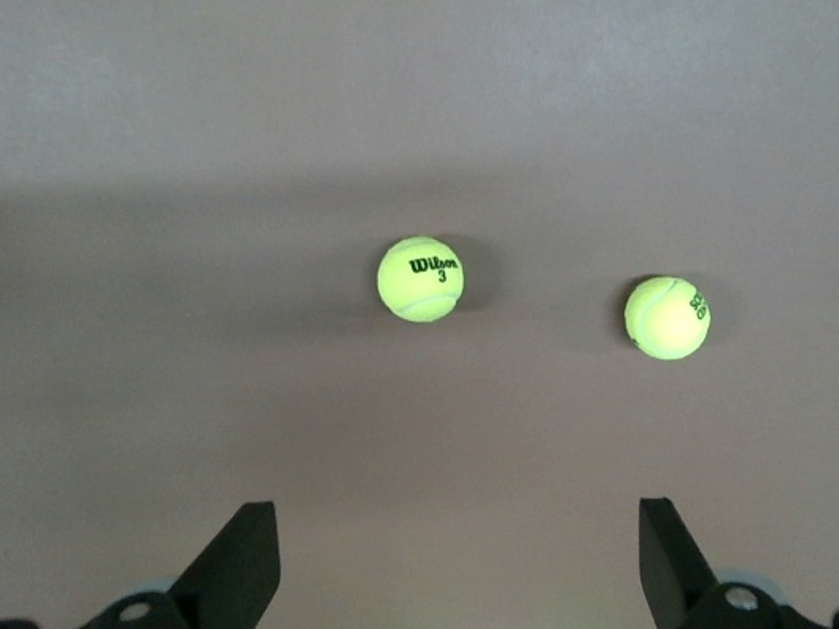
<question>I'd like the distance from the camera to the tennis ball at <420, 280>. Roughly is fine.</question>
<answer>Estimated at 18 inches.</answer>
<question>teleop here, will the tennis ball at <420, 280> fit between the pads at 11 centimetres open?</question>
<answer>Yes.</answer>
